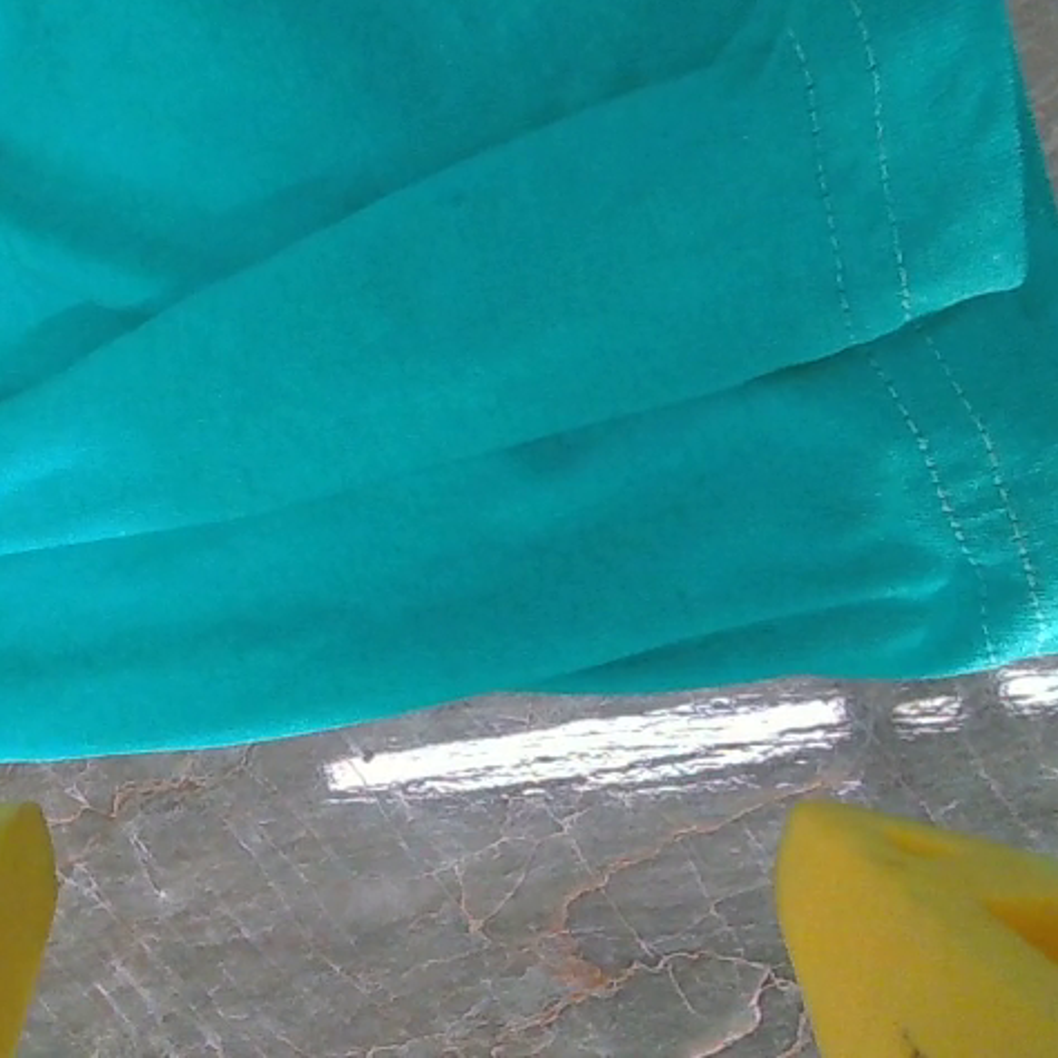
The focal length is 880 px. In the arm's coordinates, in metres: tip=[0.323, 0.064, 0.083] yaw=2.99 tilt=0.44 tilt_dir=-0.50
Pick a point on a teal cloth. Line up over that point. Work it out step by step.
Teal cloth: at (195, 364)
Spot straight below the gripper: (562, 619)
Gap right in the picture ≈ -0.066 m
Gap up in the picture ≈ 0.041 m
Picture right, in the arm's axes = (cos(yaw), sin(yaw)) = (cos(2.99), sin(2.99)) = (-0.989, 0.151)
Picture up, in the arm's axes = (-sin(yaw), cos(yaw)) = (-0.151, -0.989)
Move = gap right * picture right + gap up * picture up = -0.066 * (-0.989, 0.151) + 0.041 * (-0.151, -0.989) = (0.059, -0.051) m
Target = tip + move = (0.323, 0.064) + (0.059, -0.051) = (0.382, 0.013) m
Distance to move = sqrt(0.059^2 + (-0.051)^2) = 0.078 m
Lined up already (within 0.02 m)? 0.078 >= 0.02, so no
